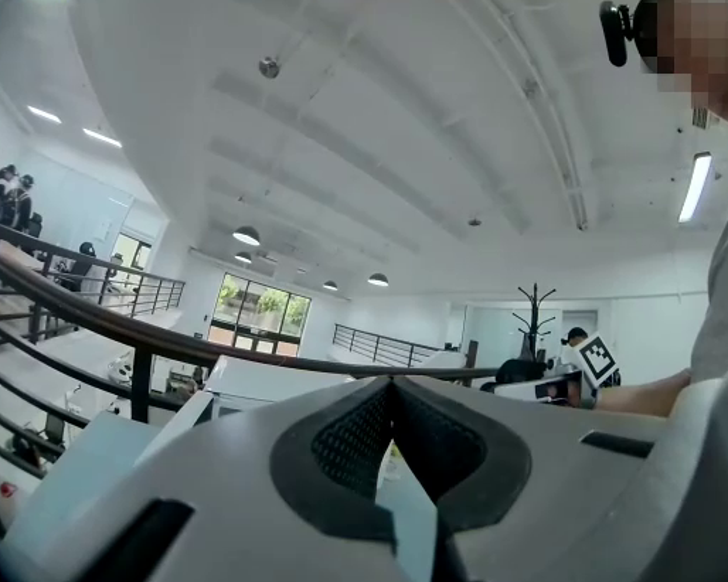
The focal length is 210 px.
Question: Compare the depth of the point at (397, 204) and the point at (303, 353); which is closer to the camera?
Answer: point at (397, 204)

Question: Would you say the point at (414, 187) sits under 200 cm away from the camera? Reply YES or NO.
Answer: NO

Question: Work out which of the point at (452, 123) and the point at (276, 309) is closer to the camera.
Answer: point at (452, 123)

